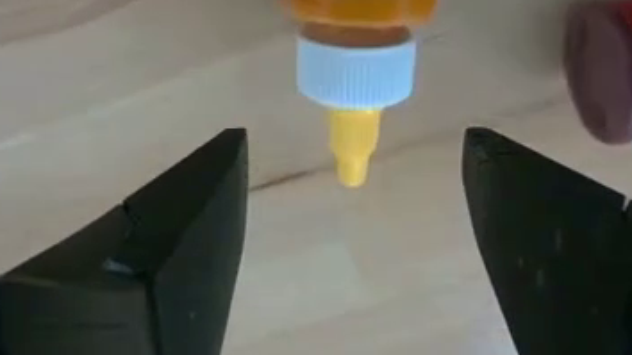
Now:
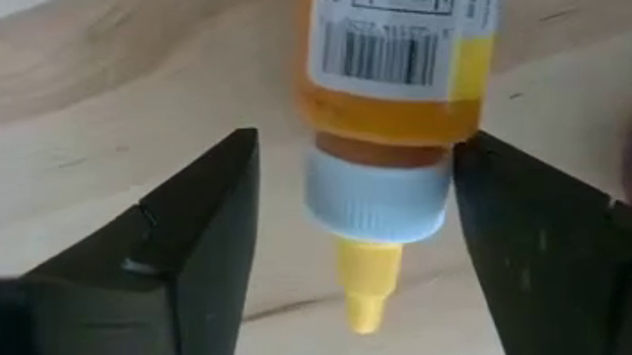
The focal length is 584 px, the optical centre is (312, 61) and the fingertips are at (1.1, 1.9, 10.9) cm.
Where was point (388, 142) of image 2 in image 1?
[360, 26]
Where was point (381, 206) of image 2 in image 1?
[360, 79]
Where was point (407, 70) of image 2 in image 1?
out of view
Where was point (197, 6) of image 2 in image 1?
out of view
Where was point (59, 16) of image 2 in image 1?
out of view
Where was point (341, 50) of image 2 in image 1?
out of view
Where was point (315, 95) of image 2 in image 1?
out of view
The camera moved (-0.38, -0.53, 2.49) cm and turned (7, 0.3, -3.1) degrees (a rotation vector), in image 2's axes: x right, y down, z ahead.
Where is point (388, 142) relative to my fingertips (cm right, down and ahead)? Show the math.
Same point in image 1: (360, 26)
Lens distortion: small
Without the rotation = (360, 26) rotated by (-7, -0.3, 3.1) degrees = (357, 100)
Parallax in y = 100 − 142 = -42 px
Pixels from centre = 100 − 61 = 39 px
Depth = (focal length × move down − pixels from centre × move ahead) ÷ parallax = (584 × (-0.53) − 39 × 2.49) ÷ (-42) = (-309.52 − 97.11) ÷ (-42) = -406.63 ÷ (-42) = 9.7 cm
Right of the camera = (x − centre x) × depth ÷ focal length = (388 − 312) × 9.7 ÷ 584 = 1.3 cm
Down from the camera = (y − centre y) × depth ÷ focal length = (142 − 61) × 9.7 ÷ 584 = 1.3 cm
Offset = (right, down, depth) − fingertips = (1.3, 1.3, 9.7) − (1.1, 1.9, 10.9) = (0.2, -0.6, -1.2) cm
If I closed now, would that point be between the fingertips? yes
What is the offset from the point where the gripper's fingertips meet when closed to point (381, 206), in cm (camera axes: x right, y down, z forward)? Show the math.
Same point in image 1: (360, 79)
Lens distortion: small
Without the rotation = (360, 79) rotated by (-7, -0.3, 3.1) degrees = (354, 154)
Parallax in y = 154 − 206 = -52 px
Pixels from centre = 154 − 61 = 93 px
Depth = (focal length × move down − pixels from centre × move ahead) ÷ parallax = (584 × (-0.53) − 93 × 2.49) ÷ (-52) = (-309.52 − 231.57) ÷ (-52) = -541.09 ÷ (-52) = 10.4 cm
Right of the camera = (x − centre x) × depth ÷ focal length = (381 − 312) × 10.4 ÷ 584 = 1.2 cm
Down from the camera = (y − centre y) × depth ÷ focal length = (206 − 61) × 10.4 ÷ 584 = 2.6 cm
Offset = (right, down, depth) − fingertips = (1.2, 2.6, 10.4) − (1.1, 1.9, 10.9) = (0.1, 0.7, -0.5) cm
If I closed now, would that point be between the fingertips? yes
